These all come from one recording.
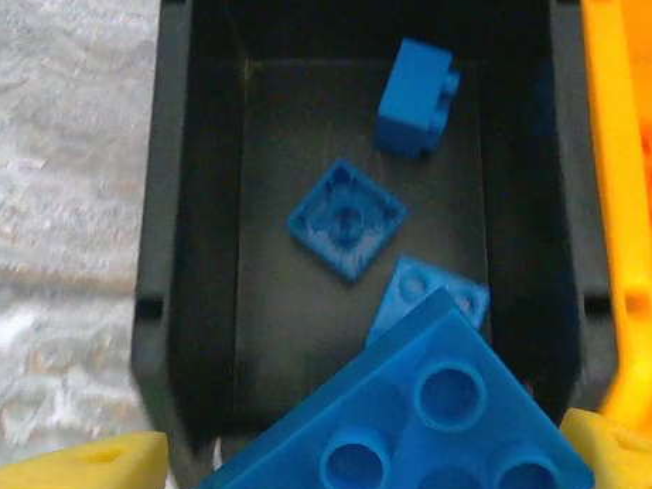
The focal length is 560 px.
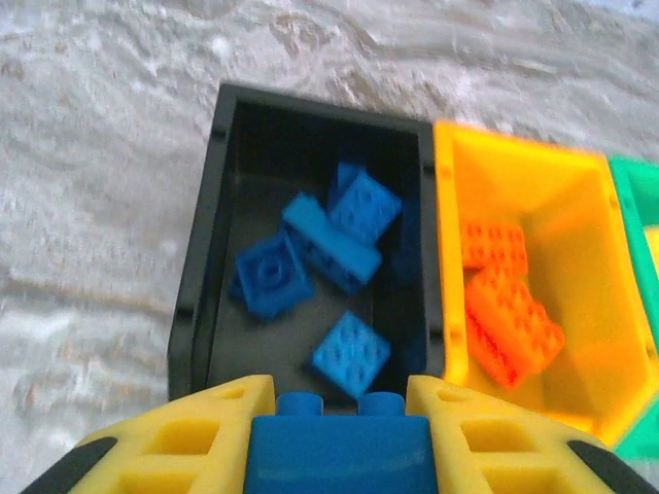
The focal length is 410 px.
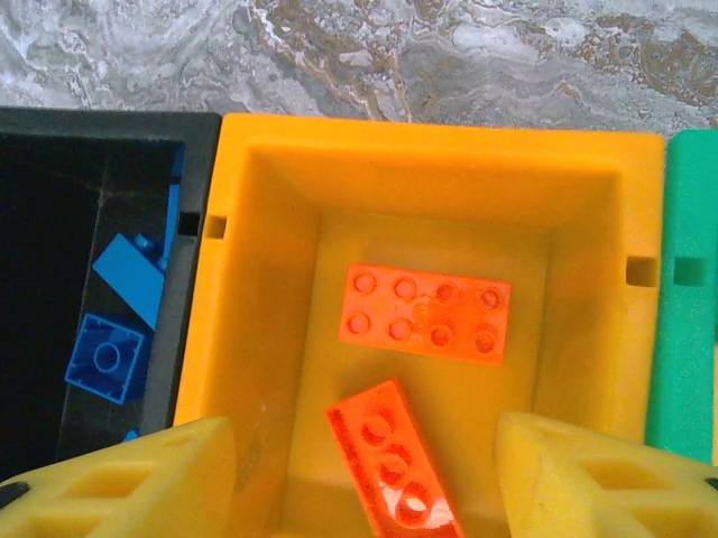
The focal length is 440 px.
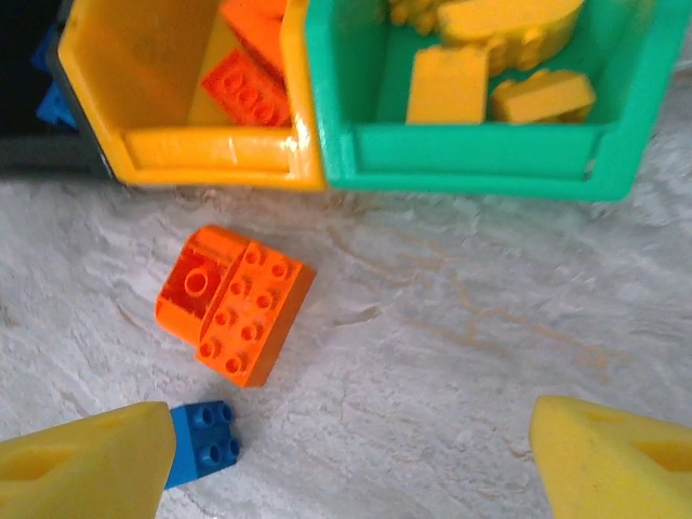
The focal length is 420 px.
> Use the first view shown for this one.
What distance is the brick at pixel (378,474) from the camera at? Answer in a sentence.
As far as I can tell, the brick at pixel (378,474) is 7.3 centimetres from the camera.
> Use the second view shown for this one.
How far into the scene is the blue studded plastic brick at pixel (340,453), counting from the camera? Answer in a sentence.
The distance between the lens and the blue studded plastic brick at pixel (340,453) is 6.3 centimetres.
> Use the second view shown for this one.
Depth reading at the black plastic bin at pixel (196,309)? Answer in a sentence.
In camera coordinates, the black plastic bin at pixel (196,309) has a depth of 16.9 centimetres.
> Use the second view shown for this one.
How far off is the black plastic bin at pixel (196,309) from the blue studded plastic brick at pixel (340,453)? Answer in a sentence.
Going straight from the blue studded plastic brick at pixel (340,453) to the black plastic bin at pixel (196,309) covers 12.1 centimetres.
